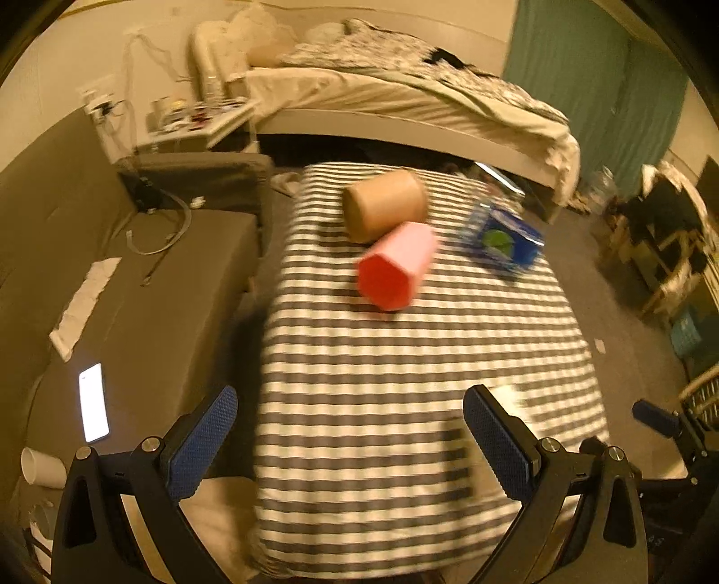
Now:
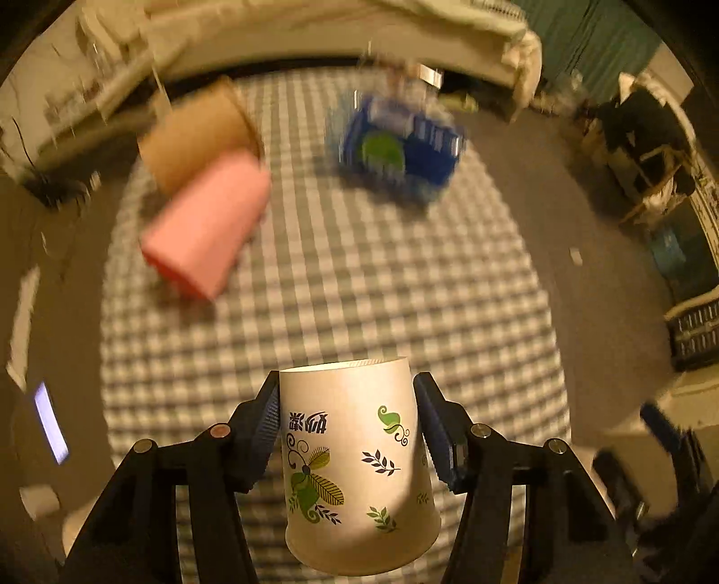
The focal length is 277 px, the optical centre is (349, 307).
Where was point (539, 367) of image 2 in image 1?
[584, 387]
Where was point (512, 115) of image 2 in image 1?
[551, 215]
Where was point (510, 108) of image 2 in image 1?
[550, 208]
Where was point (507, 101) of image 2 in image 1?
[548, 201]
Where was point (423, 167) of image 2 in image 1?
[521, 257]
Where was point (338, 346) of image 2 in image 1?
[478, 357]
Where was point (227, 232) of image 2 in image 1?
[425, 271]
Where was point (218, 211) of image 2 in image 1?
[422, 256]
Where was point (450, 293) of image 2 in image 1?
[533, 335]
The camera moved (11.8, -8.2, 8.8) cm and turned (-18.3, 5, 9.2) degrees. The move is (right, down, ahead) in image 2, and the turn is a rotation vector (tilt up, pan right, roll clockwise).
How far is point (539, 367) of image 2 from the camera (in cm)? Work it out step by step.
In image 1: (584, 387)
Lens distortion: too large to triangulate
Depth: about 19.0 cm
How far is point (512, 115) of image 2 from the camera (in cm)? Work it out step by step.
In image 1: (551, 215)
Lens distortion: too large to triangulate
Depth: about 107.3 cm
